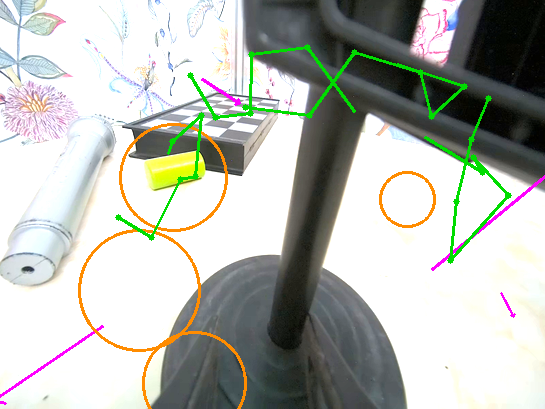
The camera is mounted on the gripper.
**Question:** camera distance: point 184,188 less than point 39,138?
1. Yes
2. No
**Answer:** 1

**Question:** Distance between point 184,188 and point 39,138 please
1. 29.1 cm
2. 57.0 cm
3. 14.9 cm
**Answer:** 1

